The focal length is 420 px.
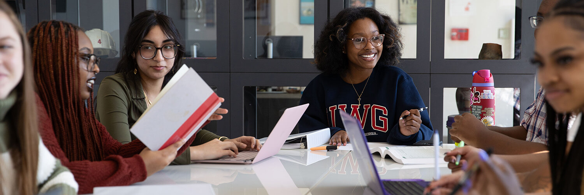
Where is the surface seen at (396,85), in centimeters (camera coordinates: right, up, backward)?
(52, 6, -209)

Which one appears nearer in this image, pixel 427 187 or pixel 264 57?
pixel 427 187

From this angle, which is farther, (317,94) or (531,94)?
(531,94)

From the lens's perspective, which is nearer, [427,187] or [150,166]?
[427,187]

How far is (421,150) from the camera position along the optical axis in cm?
153

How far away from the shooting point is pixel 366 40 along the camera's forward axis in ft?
6.98

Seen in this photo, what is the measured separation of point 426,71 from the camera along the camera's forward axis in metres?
2.76

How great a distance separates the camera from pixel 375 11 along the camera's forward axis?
2.23m

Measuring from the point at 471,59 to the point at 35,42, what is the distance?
2.51 m

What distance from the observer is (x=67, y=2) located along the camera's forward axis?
3.04 metres

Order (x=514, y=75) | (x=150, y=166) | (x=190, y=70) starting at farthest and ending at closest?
1. (x=514, y=75)
2. (x=150, y=166)
3. (x=190, y=70)

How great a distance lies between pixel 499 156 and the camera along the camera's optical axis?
38.5 inches

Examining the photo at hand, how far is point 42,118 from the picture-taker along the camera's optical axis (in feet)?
2.94

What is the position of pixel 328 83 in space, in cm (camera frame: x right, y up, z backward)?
(19, 7, -222)

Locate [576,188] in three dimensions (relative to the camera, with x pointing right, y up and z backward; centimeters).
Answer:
(44, -14, -65)

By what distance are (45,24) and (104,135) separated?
0.36 m

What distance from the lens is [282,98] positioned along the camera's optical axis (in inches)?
117

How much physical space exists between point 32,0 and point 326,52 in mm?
2200

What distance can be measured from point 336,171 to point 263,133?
6.01 ft

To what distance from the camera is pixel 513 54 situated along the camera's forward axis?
2740 millimetres

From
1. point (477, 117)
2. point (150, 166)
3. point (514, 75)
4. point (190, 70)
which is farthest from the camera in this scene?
point (514, 75)

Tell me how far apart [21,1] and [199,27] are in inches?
51.9

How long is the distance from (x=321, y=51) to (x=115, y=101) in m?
1.19
